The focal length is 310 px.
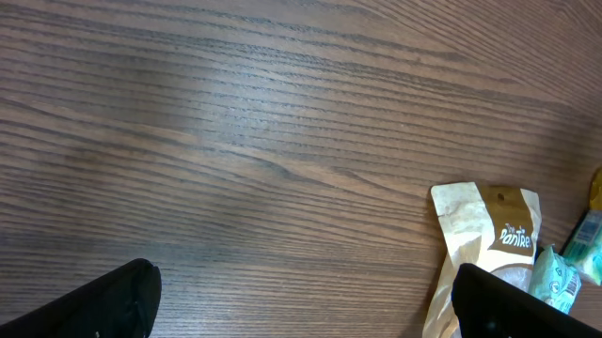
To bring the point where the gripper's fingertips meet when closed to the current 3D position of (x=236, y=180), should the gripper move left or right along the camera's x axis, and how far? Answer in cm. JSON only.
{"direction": "left", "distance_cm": 4.3}

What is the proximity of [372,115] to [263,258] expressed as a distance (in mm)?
137

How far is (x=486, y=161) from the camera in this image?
0.295m

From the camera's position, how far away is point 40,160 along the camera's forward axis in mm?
166

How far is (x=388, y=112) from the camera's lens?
0.245 m

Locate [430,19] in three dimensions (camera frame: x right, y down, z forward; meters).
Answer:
(0.104, -0.123, 0.246)

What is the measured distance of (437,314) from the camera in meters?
0.280

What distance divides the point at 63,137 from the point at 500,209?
1.078 feet

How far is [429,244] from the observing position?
28.3cm

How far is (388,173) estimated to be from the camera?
0.833 feet

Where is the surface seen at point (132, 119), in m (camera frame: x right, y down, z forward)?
(-0.100, -0.030, 0.180)

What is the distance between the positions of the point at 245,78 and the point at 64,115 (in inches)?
4.11

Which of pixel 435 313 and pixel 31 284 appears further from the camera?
pixel 435 313

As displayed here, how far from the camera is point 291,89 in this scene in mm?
213

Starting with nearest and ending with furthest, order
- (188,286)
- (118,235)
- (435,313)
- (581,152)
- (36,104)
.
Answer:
(36,104), (118,235), (188,286), (435,313), (581,152)

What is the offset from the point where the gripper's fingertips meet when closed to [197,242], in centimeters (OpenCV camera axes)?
(-6.9, 1.5, 10.9)

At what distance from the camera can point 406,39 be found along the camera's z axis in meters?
0.241

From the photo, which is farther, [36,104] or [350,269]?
[350,269]

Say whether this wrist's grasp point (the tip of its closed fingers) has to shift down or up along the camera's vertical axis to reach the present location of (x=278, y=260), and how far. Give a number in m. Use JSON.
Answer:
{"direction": "down", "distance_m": 0.034}

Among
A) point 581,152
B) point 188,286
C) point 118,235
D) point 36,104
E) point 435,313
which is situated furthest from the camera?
point 581,152

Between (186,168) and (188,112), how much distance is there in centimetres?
3.6

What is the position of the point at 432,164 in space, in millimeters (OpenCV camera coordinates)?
(115, -5, 270)

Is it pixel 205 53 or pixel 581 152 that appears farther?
pixel 581 152

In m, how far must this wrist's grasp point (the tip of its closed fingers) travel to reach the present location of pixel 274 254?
0.136

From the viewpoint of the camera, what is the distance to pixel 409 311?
0.287 metres

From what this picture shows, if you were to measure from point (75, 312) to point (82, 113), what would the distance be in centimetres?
14.4

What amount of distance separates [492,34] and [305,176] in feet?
0.713
